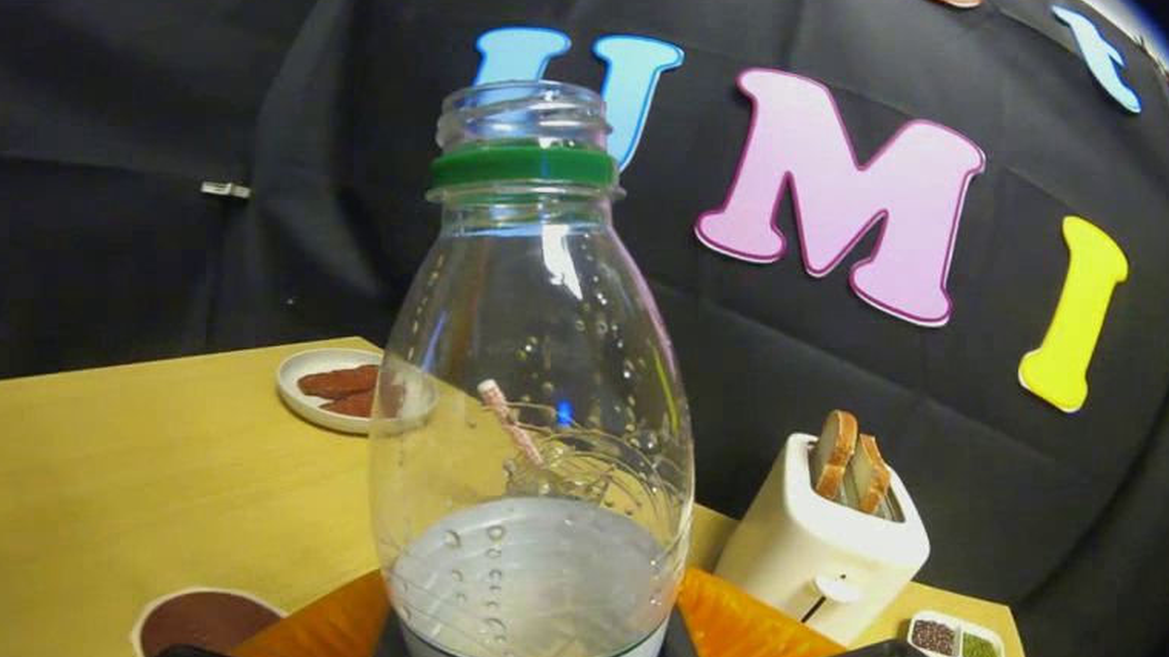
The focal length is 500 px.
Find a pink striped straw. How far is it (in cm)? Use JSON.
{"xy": [488, 386], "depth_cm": 7.8}
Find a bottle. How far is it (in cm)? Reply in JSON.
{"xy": [529, 430], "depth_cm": 7.8}
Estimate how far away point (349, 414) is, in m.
0.541
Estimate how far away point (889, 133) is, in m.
0.452
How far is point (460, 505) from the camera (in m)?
0.079
